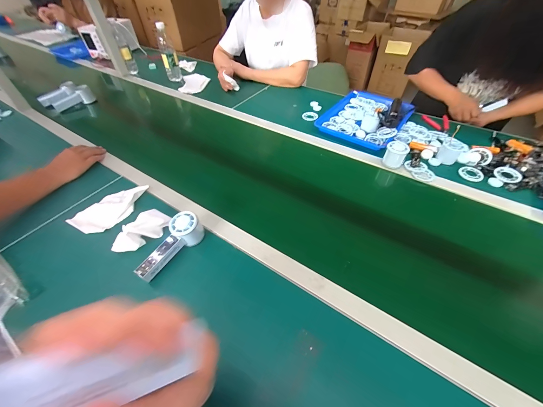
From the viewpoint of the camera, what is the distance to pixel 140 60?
4.089ft

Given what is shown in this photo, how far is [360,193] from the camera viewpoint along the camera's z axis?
1226 mm

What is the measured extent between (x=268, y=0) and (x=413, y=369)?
1330 millimetres

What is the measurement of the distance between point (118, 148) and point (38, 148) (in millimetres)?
441

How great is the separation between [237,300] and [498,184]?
0.731 meters

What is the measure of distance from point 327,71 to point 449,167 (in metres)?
2.248

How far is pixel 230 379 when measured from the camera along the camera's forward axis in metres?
0.488

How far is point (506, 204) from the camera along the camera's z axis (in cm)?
59.8

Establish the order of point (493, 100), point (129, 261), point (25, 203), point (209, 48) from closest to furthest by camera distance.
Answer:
point (129, 261)
point (25, 203)
point (493, 100)
point (209, 48)

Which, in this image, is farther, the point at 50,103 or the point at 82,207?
the point at 50,103

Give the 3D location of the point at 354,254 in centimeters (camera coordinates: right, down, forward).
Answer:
(43.2, 26.5, 122.9)

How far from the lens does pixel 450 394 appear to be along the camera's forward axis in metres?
0.390

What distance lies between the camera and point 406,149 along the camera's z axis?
653 mm

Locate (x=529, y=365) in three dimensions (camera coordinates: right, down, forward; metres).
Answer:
(0.770, 0.483, 0.705)

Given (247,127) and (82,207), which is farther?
(247,127)

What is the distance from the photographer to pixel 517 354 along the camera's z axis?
0.743 meters

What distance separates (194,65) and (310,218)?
1054mm

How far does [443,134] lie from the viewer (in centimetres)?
76.6

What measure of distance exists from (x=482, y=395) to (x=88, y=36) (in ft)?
6.677

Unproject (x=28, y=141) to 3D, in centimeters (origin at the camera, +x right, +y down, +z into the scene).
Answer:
(-87.1, -22.3, 85.2)

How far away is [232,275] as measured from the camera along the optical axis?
523mm

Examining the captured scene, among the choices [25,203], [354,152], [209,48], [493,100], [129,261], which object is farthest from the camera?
[209,48]

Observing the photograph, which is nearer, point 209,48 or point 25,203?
point 25,203
